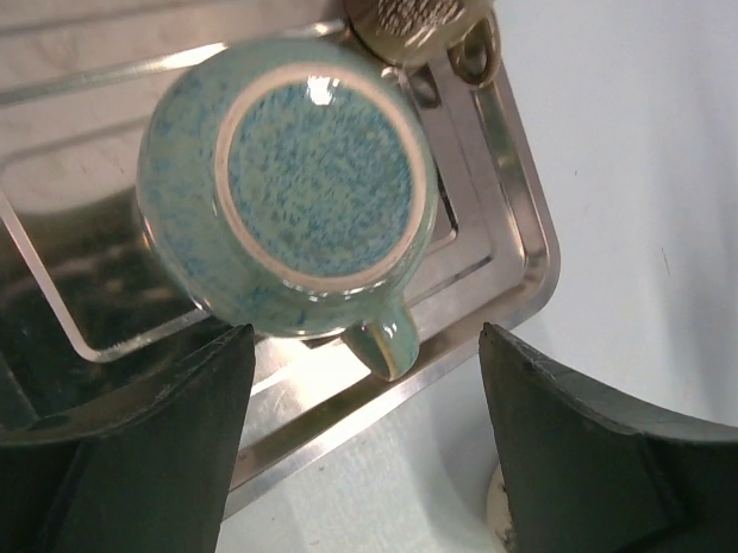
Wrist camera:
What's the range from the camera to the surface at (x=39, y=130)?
18.0cm or so.
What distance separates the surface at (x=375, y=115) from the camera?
Maybe 15.1cm.
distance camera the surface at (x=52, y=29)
Roughly 18.1cm.
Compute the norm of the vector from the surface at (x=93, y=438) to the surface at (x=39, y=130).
16.5cm
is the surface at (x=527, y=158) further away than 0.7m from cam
No.
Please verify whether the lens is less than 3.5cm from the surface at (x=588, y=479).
No.
